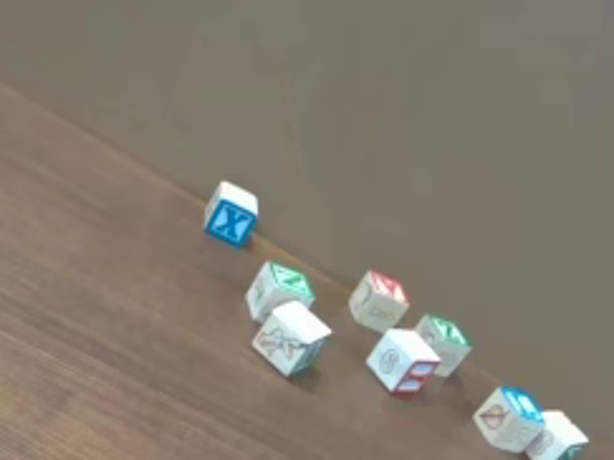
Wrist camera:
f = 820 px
sensor-to-spot at x=463, y=3 distance: 56.6cm
deeper object, the spot at x=504, y=115 vs the spot at x=3, y=420: the spot at x=504, y=115
the spot at x=423, y=115 depth: 59.4cm
camera range to the spot at x=69, y=380: 37.4cm
the spot at x=506, y=345 z-depth: 64.6cm
